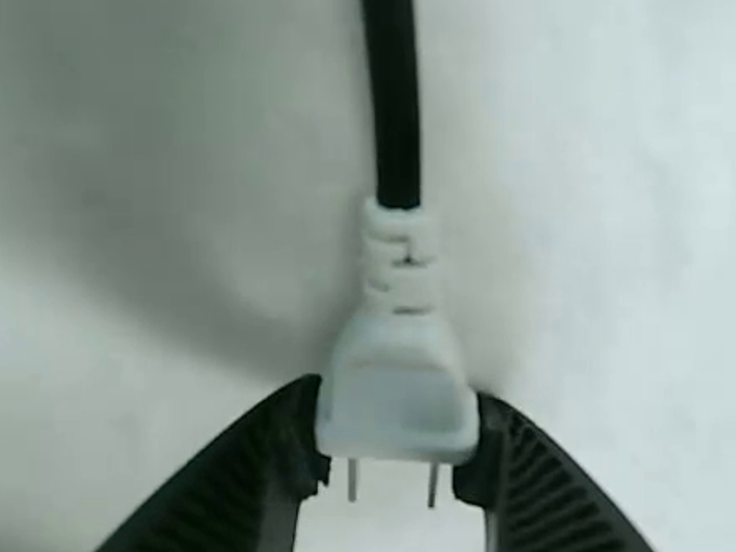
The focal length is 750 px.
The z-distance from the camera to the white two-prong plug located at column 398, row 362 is 10.9 centimetres.
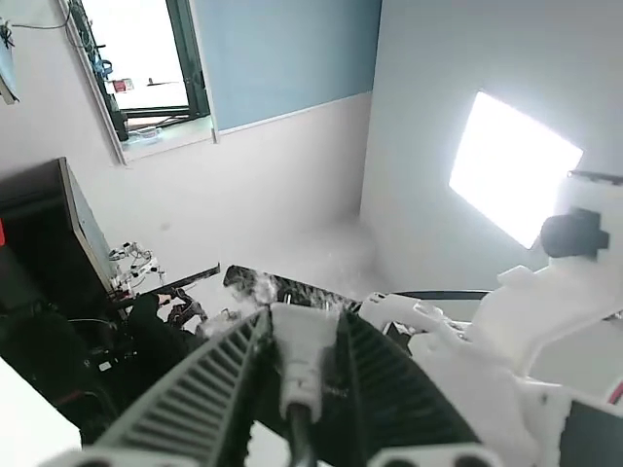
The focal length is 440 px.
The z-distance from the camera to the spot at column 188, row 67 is 220.0 centimetres.
